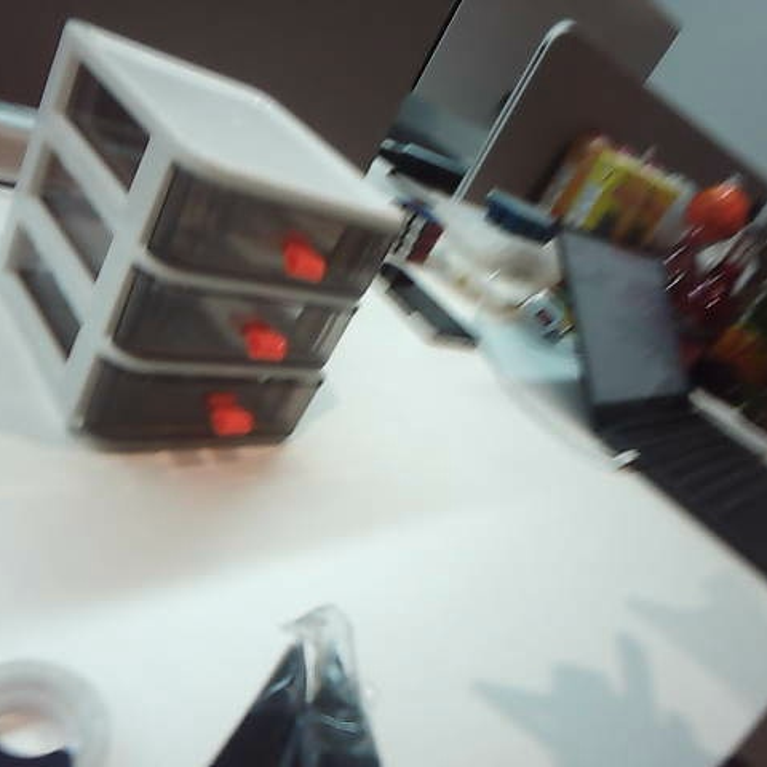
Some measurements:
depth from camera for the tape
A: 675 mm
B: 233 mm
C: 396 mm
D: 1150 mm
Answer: B
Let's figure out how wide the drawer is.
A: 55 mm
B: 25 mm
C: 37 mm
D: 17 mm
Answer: C
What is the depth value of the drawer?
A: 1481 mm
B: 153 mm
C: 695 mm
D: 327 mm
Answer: D
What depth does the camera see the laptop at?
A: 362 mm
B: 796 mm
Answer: B
